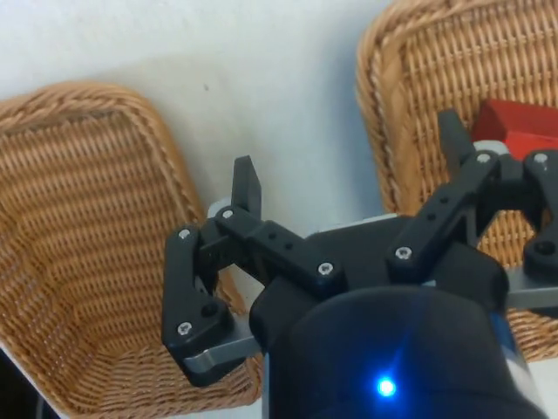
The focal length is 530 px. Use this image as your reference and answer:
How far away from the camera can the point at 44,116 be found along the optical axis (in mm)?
306

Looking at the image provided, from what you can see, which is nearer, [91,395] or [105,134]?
[105,134]

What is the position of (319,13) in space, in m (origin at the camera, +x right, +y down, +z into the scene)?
(0.024, -0.128, 0.332)

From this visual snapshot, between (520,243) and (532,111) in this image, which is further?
(520,243)

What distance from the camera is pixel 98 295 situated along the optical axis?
46.6cm

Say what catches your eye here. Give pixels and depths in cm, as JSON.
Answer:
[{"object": "red cube", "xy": [523, 127], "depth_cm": 31.2}]

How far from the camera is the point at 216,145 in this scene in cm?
38.7

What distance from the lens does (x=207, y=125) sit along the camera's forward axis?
1.240 ft

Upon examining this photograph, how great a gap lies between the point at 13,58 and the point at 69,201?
0.11 m

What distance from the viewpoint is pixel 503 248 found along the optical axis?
42.0 centimetres

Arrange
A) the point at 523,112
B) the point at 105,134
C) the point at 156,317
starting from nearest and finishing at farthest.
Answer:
the point at 523,112
the point at 105,134
the point at 156,317

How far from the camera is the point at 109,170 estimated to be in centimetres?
39.2

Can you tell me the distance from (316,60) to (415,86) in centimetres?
6.6

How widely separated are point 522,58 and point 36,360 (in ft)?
1.42

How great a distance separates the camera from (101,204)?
1.343ft

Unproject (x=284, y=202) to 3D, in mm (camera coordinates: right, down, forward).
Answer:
(3, -13, 413)

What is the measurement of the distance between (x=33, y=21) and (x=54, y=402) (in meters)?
0.32

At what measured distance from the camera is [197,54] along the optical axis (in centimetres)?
34.9
